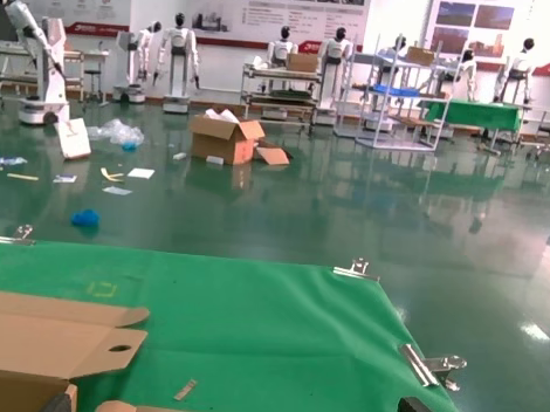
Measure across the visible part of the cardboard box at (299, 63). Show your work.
Real span ~ 37.8 cm
Opposite edges: (287, 63), (316, 63)
Apparent span = 316 - 287 = 29 px
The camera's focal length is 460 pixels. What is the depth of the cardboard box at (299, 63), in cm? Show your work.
Depth = focal length * real span / apparent span = 460 * 37.8 / 29 = 599.6 cm
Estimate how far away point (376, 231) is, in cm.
312.2
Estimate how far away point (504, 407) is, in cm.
155.0
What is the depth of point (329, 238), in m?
2.961
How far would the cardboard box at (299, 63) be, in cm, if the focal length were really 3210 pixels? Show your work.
Depth = focal length * real span / apparent span = 3210 * 37.8 / 29 = 4184.1 cm
